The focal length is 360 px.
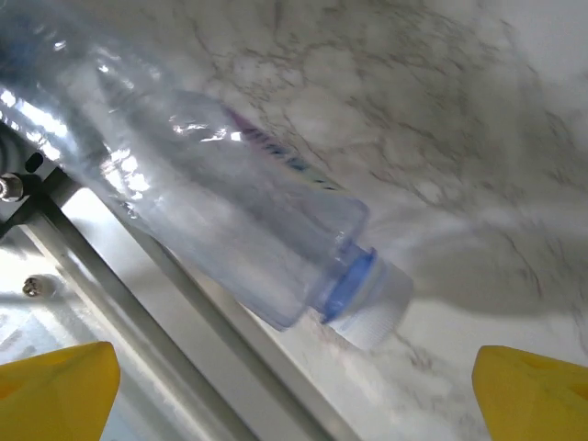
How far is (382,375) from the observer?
162 millimetres

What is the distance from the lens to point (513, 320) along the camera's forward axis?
0.152 m

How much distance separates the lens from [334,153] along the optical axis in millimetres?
156

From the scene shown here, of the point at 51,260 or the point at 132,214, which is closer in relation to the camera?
the point at 132,214

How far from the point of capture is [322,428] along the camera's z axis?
0.168 meters

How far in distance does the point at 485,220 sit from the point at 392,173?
0.043 meters

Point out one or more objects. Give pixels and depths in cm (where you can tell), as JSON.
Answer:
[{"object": "metal rail", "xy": [137, 339], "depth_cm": 17.8}, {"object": "clear bottle", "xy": [211, 220]}]

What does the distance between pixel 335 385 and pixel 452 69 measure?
0.479 feet

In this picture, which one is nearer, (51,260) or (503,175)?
(503,175)

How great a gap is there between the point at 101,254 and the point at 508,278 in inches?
7.34

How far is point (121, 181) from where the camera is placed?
0.148 meters

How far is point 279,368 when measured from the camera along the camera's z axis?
6.59 inches

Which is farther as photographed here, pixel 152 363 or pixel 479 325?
pixel 152 363

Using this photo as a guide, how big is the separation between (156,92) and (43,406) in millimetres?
127

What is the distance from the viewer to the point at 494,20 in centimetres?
14.2

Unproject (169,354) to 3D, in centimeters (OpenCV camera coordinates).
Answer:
(-6.1, 6.4, 17.6)

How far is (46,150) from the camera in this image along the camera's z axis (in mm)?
158

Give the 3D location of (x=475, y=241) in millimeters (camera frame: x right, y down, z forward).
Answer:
(76, 7, 151)
